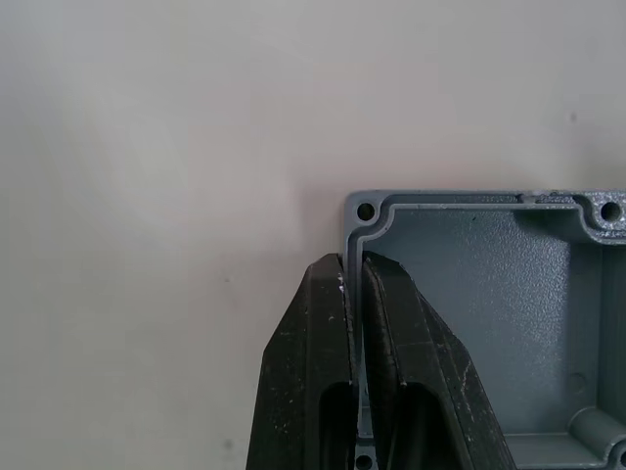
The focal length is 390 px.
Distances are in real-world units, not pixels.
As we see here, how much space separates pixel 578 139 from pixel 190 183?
11.3 cm

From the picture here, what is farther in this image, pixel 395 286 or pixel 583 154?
pixel 583 154

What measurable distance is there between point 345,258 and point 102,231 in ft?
0.22

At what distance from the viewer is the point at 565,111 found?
11.3 centimetres

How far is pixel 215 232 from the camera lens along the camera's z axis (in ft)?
0.35

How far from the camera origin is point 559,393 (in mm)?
101

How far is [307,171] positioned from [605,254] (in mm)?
81

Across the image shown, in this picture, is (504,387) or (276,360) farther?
(504,387)

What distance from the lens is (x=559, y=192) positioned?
0.09 m

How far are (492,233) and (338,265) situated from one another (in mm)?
42

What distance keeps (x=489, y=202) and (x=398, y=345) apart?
0.04 m

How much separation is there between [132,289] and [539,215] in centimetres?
11.0

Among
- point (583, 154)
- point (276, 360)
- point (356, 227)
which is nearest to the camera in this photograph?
point (276, 360)

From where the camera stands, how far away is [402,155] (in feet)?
0.35

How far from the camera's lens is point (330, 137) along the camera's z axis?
0.11 metres

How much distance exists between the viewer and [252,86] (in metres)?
0.10

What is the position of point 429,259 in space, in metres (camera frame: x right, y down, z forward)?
(0.030, 0.007, 0.098)

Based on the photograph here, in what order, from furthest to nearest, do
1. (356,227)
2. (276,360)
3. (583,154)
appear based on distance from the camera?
(583,154), (356,227), (276,360)

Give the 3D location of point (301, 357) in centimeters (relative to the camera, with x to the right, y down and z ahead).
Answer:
(-0.2, 2.1, 6.3)

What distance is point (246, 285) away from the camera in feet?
0.36

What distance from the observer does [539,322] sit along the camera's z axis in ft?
0.33

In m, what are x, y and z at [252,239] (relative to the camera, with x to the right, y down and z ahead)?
(-0.017, 0.002, 0.108)

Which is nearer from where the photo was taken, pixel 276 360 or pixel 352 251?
pixel 276 360
